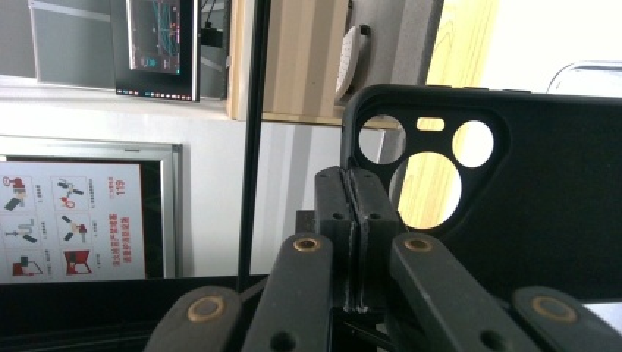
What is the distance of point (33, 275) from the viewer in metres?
1.160

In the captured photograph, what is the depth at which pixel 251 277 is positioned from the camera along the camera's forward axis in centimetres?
117.5

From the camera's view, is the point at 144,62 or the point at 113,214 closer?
the point at 113,214

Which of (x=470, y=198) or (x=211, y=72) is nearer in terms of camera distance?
(x=470, y=198)

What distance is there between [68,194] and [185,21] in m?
0.868

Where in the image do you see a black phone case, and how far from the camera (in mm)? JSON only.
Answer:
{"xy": [512, 191], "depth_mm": 114}

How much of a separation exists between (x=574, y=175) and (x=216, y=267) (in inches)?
56.40

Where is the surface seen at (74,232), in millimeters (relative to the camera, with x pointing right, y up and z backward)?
(-870, -207, -1152)

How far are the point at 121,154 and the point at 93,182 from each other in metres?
0.141

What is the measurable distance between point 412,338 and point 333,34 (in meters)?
1.333

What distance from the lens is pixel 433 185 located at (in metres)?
0.326

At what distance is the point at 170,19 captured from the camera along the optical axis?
4.583 ft

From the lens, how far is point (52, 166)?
3.493 ft

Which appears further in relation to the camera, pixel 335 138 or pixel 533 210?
pixel 335 138

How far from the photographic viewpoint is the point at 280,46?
1.205 meters

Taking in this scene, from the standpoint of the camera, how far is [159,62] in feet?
4.732

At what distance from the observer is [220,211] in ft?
4.285

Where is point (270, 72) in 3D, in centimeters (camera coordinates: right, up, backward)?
(-16.0, 39.8, -122.5)
